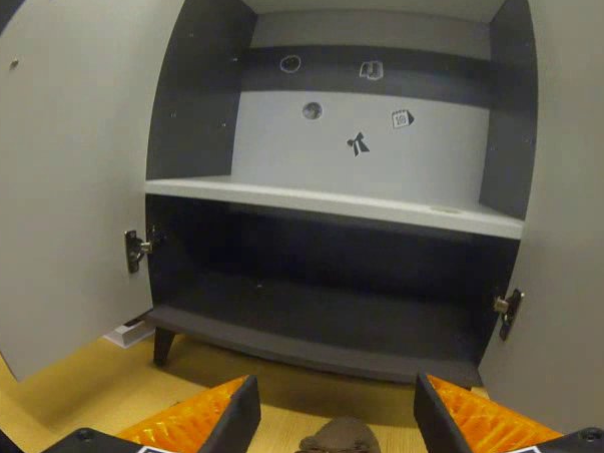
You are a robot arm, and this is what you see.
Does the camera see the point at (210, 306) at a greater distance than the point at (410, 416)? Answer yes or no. Yes
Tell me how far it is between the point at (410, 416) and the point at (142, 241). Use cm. 46cm
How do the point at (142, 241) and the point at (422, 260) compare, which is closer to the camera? The point at (142, 241)
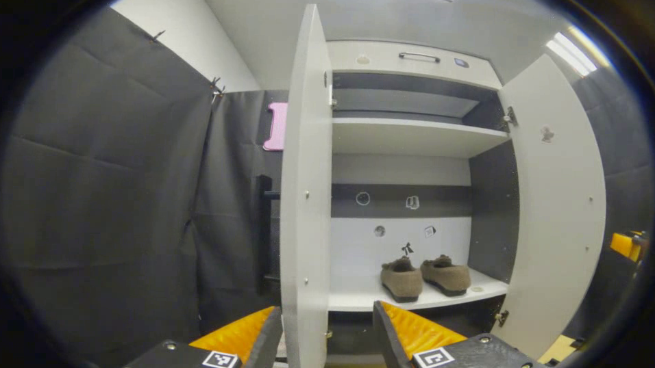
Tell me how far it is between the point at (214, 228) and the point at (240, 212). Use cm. 14cm
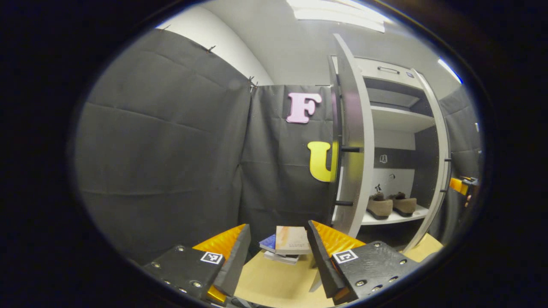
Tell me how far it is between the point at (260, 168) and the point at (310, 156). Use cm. 37cm
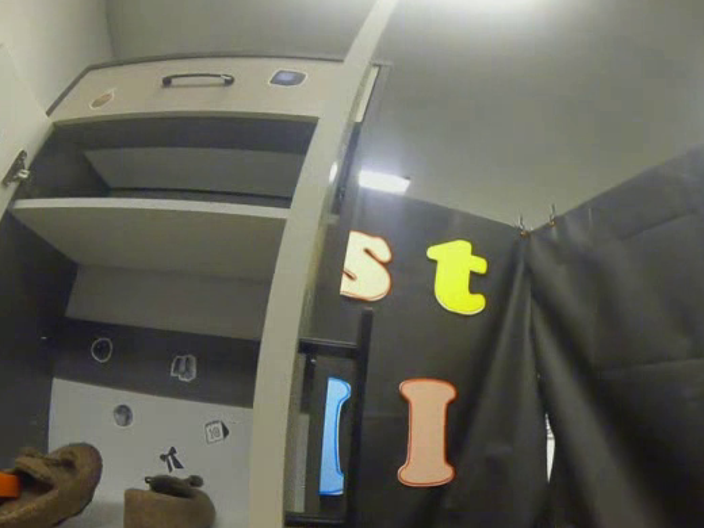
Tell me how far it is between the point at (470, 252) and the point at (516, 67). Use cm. 95cm
